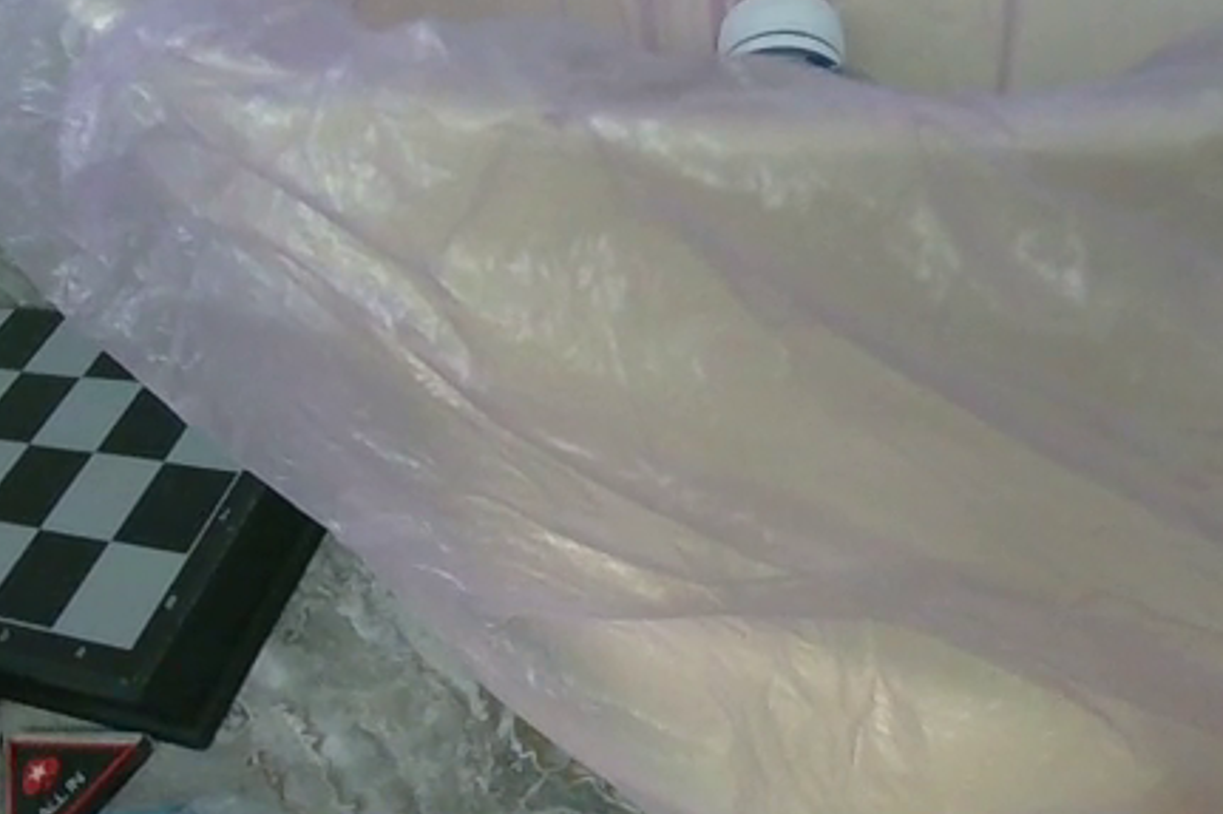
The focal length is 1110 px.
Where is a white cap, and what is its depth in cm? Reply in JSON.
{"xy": [781, 26], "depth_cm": 26.5}
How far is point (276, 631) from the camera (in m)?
0.435
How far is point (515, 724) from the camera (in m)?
0.383
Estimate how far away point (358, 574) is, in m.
0.442
